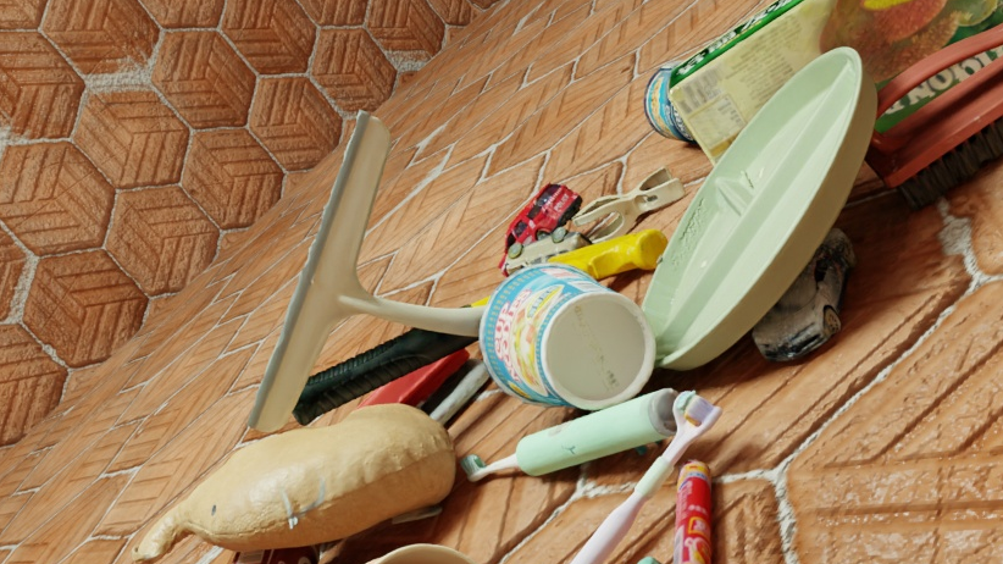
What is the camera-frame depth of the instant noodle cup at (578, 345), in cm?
70.0
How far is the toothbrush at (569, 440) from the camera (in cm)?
68.3
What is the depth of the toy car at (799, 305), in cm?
65.3
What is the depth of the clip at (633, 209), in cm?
98.2
